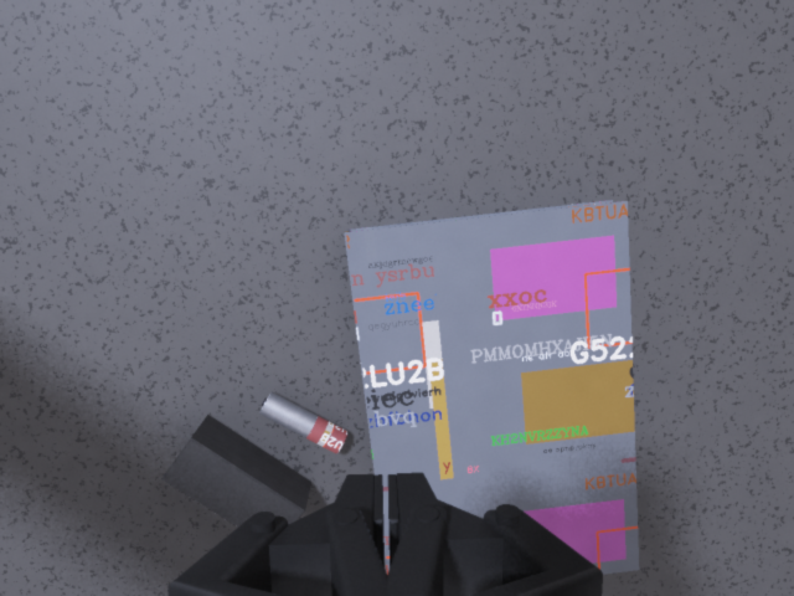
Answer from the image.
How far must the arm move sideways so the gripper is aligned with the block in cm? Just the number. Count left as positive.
7.8
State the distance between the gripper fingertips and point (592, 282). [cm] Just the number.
22.0
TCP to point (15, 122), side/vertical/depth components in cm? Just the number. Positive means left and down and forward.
[19.2, -10.4, 20.6]
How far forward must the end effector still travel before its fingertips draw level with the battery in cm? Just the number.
19.2
